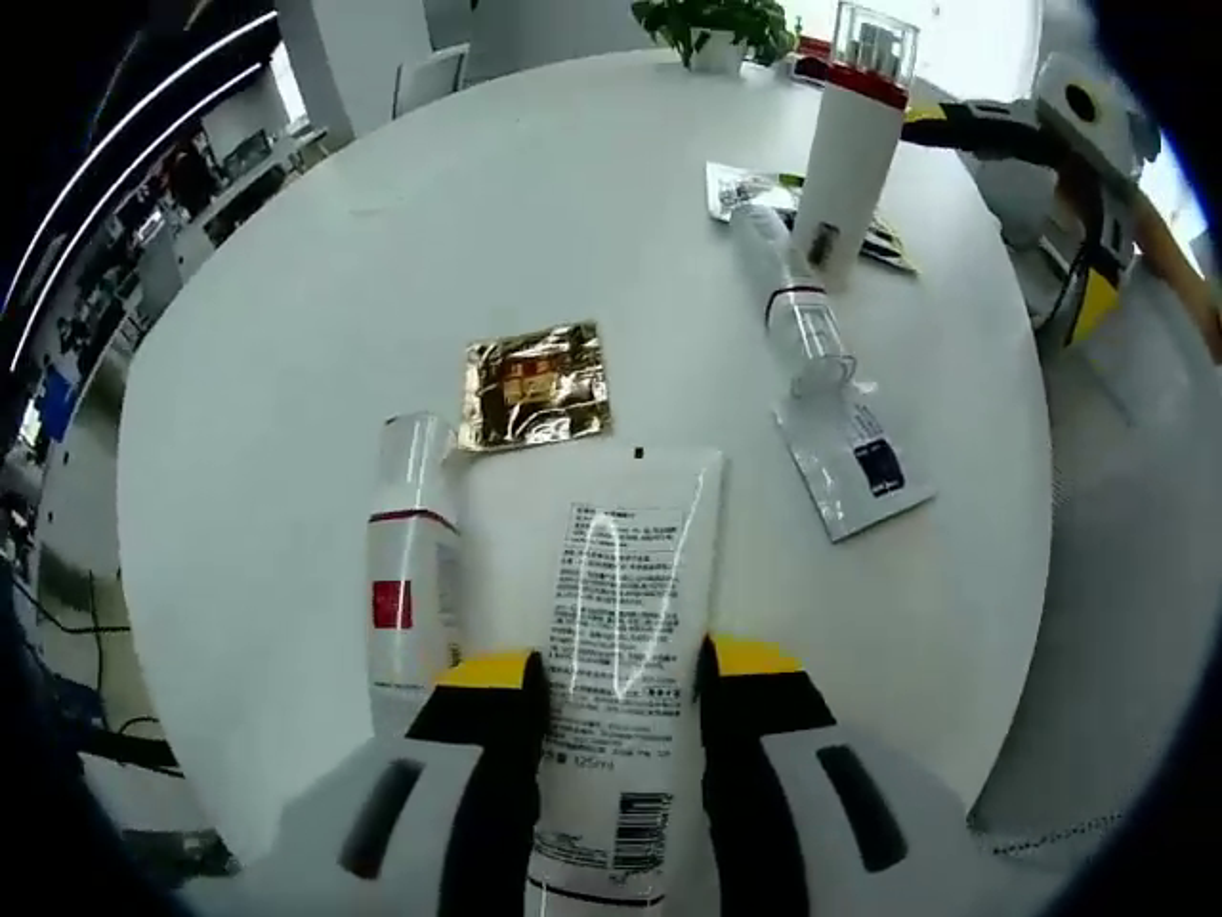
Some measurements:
Prompt: Between the claim that the dark printed sachet at 760,190 is further left than the gold foil sachet at 537,384 and the claim that the gold foil sachet at 537,384 is further left than the dark printed sachet at 760,190, which is correct, the first claim or the second claim?
Response: The second claim

Prompt: Suppose the dark printed sachet at 760,190 and the gold foil sachet at 537,384 switched positions. On which side of the gold foil sachet at 537,384 would the dark printed sachet at 760,190 then be, right or left?
Response: Left

Prompt: In standard image coordinates, where y grows downward, which of the gold foil sachet at 537,384 or the flat white tube at 623,631 has the smaller y value?
Response: The gold foil sachet

Prompt: Comparing closeness to the camera, which of these claims is a mistake: the gold foil sachet at 537,384 is nearer or the dark printed sachet at 760,190 is nearer?
Response: The dark printed sachet is nearer

Prompt: If this photo were flipped upside down, would the flat white tube at 623,631 appear below the gold foil sachet at 537,384?
Response: No

Prompt: Rebuilding this photo as paper cutout layers, should the gold foil sachet at 537,384 be placed in front of the dark printed sachet at 760,190?
Response: Yes

